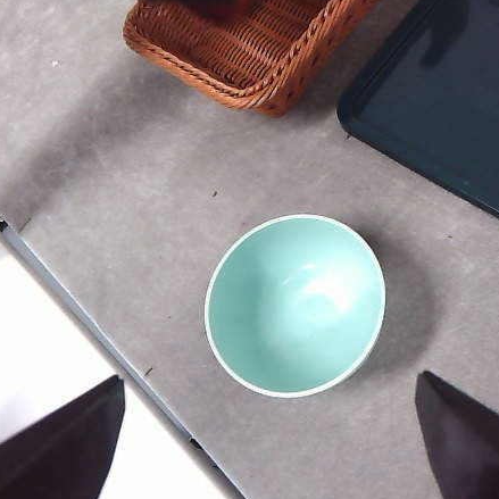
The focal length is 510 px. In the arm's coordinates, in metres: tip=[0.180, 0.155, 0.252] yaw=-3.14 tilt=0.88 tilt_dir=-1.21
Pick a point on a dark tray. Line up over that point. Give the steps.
Dark tray: pixel (492, 92)
Where the gripper would land: (415, 461)
Gap right in the image ≈ 0.084 m
Gap up in the image ≈ 0.248 m
Image right, in the arm's axes = (cos(yaw), sin(yaw)) = (cos(-3.14), sin(-3.14)) = (-1.000, -0.002)
Image up, in the arm's axes = (-sin(yaw), cos(yaw)) = (0.002, -1.000)
Move = gap right × image right + gap up × image up = 0.084 × (-1.000, -0.002) + 0.248 × (0.002, -1.000) = (-0.084, -0.248) m
Target = tip + move = (0.180, 0.155) + (-0.084, -0.248) = (0.096, -0.093) m
Length of the move = √((-0.084)² + (-0.248)²) = 0.262 m
Lined up already (within 0.02 m)? 0.262 ≥ 0.02, so no
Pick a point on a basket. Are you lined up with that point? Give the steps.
Basket: pixel (255, 63)
Where the gripper would land: (415, 461)
Gap right in the image ≈ -0.099 m
Gap up in the image ≈ 0.334 m
Image right, in the arm's axes = (cos(yaw), sin(yaw)) = (cos(-3.14), sin(-3.14)) = (-1.000, -0.002)
Image up, in the arm's axes = (-sin(yaw), cos(yaw)) = (0.002, -1.000)
Move = gap right × image right + gap up × image up = -0.099 × (-1.000, -0.002) + 0.334 × (0.002, -1.000) = (0.100, -0.334) m
Target = tip + move = (0.180, 0.155) + (0.100, -0.334) = (0.280, -0.179) m
Length of the move = √(0.100² + (-0.334)²) = 0.349 m
Lined up (within 0.02 m)? 0.349 ≥ 0.02, so no
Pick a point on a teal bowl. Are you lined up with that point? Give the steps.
Teal bowl: pixel (296, 297)
Where the gripper would land: (415, 461)
Gap right in the image ≈ -0.070 m
Gap up in the image ≈ 0.112 m
Image right, in the arm's axes = (cos(yaw), sin(yaw)) = (cos(-3.14), sin(-3.14)) = (-1.000, -0.002)
Image up, in the arm's axes = (-sin(yaw), cos(yaw)) = (0.002, -1.000)
Move = gap right × image right + gap up × image up = -0.070 × (-1.000, -0.002) + 0.112 × (0.002, -1.000) = (0.070, -0.112) m
Target = tip + move = (0.180, 0.155) + (0.070, -0.112) = (0.250, 0.043) m
Length of the move = √(0.070² + (-0.112)²) = 0.132 m
Lined up (within 0.02 m)? 0.132 ≥ 0.02, so no
